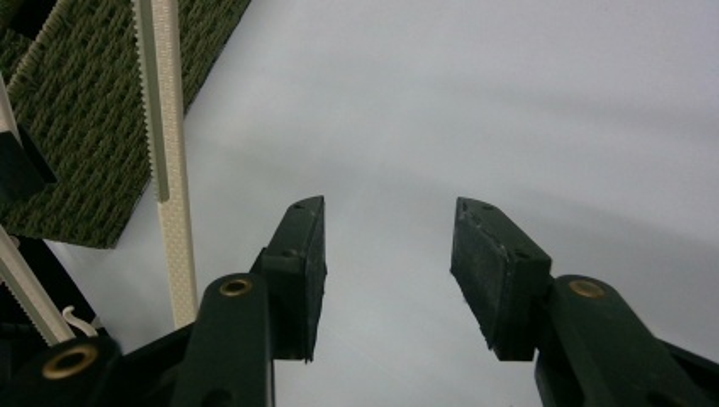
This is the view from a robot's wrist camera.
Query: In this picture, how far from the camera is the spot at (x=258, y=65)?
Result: ~0.328 m.
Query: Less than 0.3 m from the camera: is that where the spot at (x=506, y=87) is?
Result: Yes.
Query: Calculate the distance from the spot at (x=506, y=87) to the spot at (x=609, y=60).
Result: ~0.048 m.
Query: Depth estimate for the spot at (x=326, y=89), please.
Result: ~0.274 m.
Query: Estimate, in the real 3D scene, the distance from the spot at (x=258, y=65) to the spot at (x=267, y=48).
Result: ~0.018 m.
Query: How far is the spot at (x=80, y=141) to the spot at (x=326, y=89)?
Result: ~0.212 m.
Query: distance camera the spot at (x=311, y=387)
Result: ~0.203 m.
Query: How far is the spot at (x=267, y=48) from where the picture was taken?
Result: ~0.330 m.
